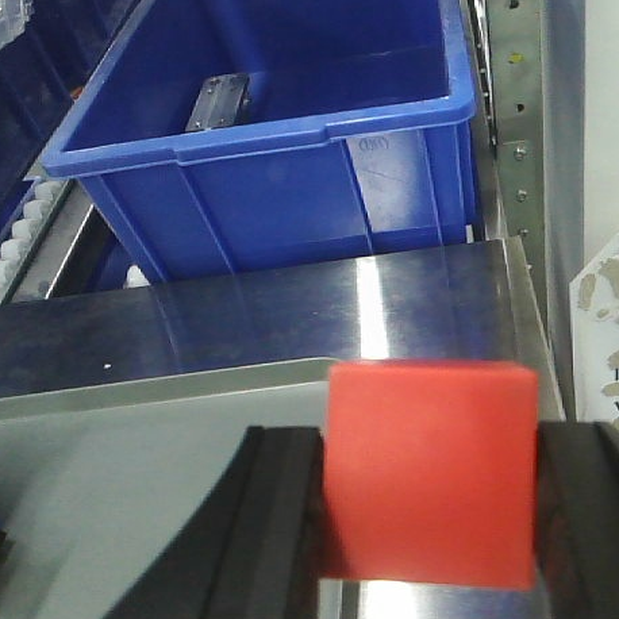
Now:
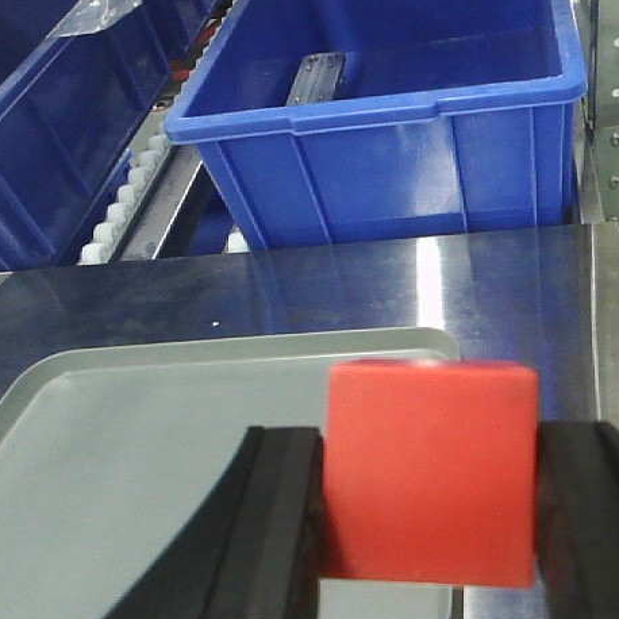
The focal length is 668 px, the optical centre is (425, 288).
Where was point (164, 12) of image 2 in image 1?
[58, 38]
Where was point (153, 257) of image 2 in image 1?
[46, 297]
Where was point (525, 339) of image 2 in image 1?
hidden
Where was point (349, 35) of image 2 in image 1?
[253, 56]
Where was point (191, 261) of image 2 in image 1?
[85, 299]
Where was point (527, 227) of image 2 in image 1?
[433, 247]
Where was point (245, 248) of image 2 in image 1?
[144, 281]
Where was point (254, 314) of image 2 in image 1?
[151, 353]
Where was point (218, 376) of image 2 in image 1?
[107, 423]
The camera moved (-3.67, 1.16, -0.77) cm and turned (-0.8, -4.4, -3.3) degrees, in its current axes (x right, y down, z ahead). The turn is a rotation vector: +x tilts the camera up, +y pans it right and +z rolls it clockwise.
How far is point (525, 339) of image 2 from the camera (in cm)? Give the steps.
In image 1: hidden, so can't triangulate
Depth by eye: about 48.4 cm
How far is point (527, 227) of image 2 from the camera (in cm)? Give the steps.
In image 1: (433, 247)
Lens distortion: small
Corrected for the turn = (433, 247) rotated by (0.8, 4.4, 3.3) degrees = (487, 239)
Disparity in x = 487 - 527 = -40 px
Pixels from centre = 487 - 425 = 62 px
Depth = (focal length * move right - pixels from centre * move ahead) / disparity = (668 * (-3.67) - 62 * (-0.77)) / (-40) = (-2451.56 - (-47.74)) / (-40) = -2403.82 / (-40) = 60.1 cm
